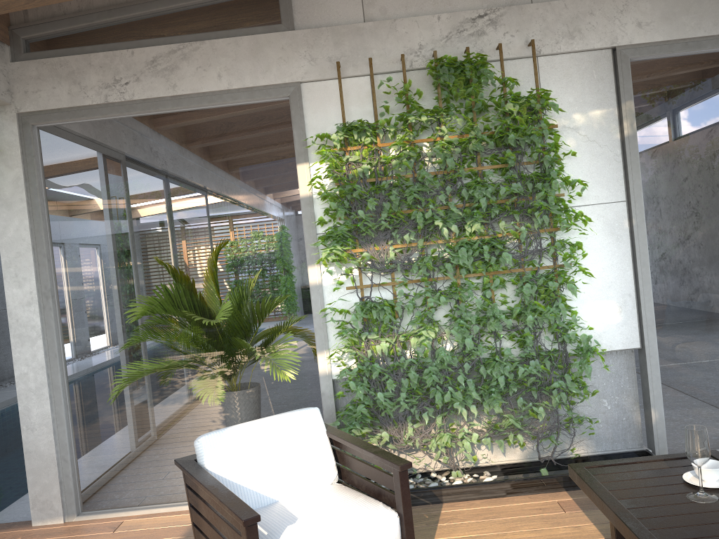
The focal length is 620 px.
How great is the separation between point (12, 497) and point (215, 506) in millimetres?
3282

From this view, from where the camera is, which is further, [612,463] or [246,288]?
[246,288]

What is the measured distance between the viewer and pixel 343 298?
12.7ft

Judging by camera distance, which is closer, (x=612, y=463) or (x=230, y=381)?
(x=612, y=463)

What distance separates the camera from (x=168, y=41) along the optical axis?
3958 mm

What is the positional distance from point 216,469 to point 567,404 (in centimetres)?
222

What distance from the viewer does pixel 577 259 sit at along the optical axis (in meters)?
3.80

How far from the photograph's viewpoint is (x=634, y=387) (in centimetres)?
404

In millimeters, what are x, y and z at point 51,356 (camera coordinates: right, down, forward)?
(-1983, 558, 4010)

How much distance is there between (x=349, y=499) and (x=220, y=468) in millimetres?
605

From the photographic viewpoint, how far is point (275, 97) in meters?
3.97

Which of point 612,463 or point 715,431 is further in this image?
point 715,431

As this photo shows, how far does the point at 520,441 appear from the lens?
150 inches

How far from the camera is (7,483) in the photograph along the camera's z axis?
5276 millimetres

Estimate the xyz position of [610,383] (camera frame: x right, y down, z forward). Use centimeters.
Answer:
(163, 74, 404)

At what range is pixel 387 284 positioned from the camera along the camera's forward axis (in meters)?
3.84

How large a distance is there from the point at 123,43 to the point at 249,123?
945 mm

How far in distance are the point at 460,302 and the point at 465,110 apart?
3.86 feet

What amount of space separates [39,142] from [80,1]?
0.94 meters

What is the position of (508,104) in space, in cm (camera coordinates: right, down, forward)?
(89, -99, 373)

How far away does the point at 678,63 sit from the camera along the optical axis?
394 centimetres
